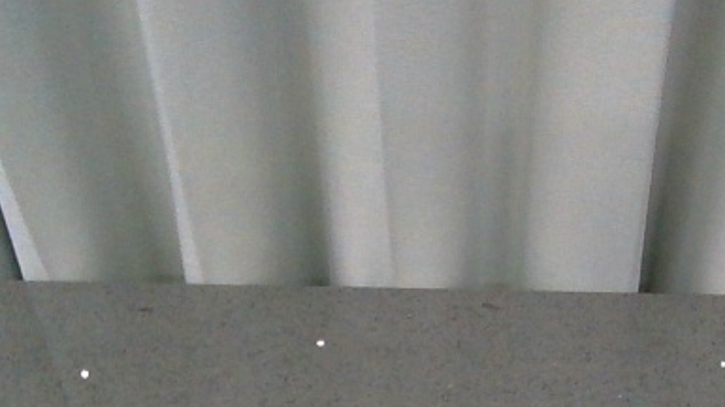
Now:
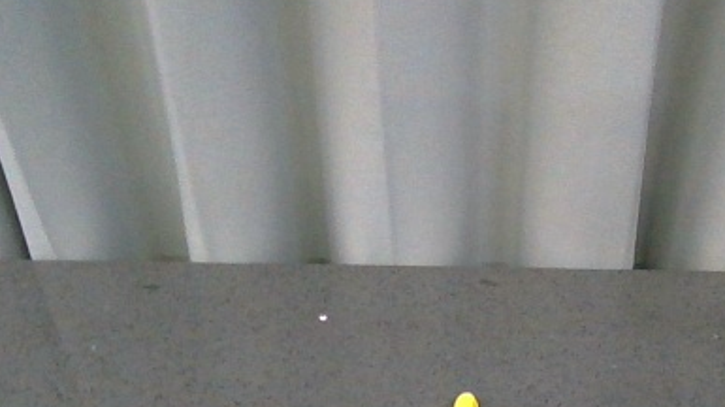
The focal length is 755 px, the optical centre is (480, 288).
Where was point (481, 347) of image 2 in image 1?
[482, 374]
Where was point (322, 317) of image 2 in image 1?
[320, 342]
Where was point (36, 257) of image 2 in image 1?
[28, 277]
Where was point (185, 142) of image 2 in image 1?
[180, 161]
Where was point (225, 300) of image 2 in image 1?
[220, 323]
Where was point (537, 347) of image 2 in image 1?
[540, 375]
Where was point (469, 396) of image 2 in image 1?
out of view
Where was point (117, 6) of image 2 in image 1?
[111, 23]
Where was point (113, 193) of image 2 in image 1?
[107, 211]
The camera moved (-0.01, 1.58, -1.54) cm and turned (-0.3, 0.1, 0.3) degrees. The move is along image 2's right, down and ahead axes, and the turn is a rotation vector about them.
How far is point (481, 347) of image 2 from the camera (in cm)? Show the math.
Same point in image 1: (482, 374)
Lens distortion: small
Without the rotation = (482, 374) rotated by (0.3, -0.1, -0.3) degrees = (481, 370)
Shift in y = 370 - 347 = 23 px
Pixels from centre = 370 - 288 = 82 px
Depth = (focal length * move down - pixels from centre * move ahead) / shift = (755 * 1.58 - 82 * (-1.54)) / 23 = (1192.9 - (-126.28)) / 23 = 1319.18 / 23 = 57.4 cm
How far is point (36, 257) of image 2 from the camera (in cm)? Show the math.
Same point in image 1: (28, 277)
Lens distortion: small
Without the rotation = (28, 277) rotated by (0.3, -0.1, -0.3) degrees = (26, 275)
Shift in y = 275 - 257 = 18 px
Pixels from centre = 275 - 288 = -13 px
Depth = (focal length * move down - pixels from centre * move ahead) / shift = (755 * 1.58 - (-13) * (-1.54)) / 18 = (1192.9 - 20.02) / 18 = 1172.88 / 18 = 65.2 cm
